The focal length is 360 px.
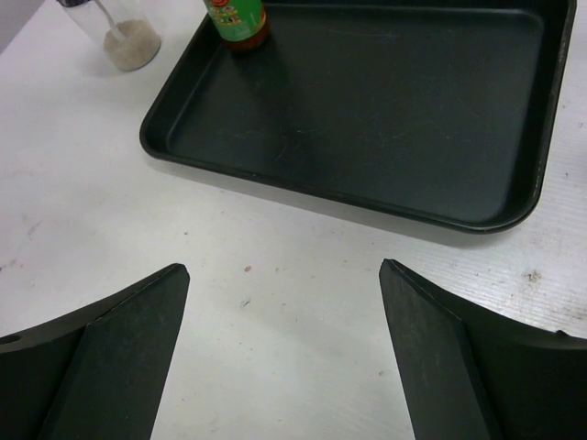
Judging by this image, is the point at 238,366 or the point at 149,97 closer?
the point at 238,366

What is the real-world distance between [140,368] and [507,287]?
0.23m

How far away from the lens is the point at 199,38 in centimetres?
38.3

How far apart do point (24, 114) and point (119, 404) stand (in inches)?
20.05

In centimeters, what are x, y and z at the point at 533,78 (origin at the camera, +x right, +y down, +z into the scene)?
(19.0, -11.6, 28.4)

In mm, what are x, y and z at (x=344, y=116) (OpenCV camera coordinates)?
(44, -94, 319)

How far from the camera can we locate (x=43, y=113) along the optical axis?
1.463 ft

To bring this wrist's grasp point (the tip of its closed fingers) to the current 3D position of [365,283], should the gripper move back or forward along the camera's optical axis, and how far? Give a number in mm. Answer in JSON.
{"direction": "forward", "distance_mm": 110}

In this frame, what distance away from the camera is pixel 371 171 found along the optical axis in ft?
0.95

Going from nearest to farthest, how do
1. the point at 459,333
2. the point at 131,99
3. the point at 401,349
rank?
the point at 459,333
the point at 401,349
the point at 131,99

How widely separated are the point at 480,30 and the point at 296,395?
0.34 m

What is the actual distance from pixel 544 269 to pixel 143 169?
1.150 ft

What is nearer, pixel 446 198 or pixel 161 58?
pixel 446 198

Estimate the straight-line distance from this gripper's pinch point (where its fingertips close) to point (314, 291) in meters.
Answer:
0.12

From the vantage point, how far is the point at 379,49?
0.34 m

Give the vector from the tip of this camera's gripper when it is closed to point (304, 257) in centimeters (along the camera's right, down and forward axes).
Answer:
(1.3, 0.7, 13.0)

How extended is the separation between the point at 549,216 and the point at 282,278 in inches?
7.59

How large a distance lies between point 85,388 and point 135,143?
0.35 m

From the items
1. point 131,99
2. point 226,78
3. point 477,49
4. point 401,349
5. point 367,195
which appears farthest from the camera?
point 131,99

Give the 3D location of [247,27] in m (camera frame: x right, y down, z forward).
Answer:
(-0.048, -0.195, 0.356)

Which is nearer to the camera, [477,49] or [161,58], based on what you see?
[477,49]

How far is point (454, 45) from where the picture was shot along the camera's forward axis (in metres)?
0.32

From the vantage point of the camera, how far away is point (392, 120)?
305 millimetres

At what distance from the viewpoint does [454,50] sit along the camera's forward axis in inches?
12.41

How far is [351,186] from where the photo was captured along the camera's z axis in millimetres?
291

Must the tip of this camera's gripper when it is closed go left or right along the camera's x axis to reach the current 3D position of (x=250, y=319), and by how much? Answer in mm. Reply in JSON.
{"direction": "left", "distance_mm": 28}

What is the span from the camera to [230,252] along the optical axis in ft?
0.98
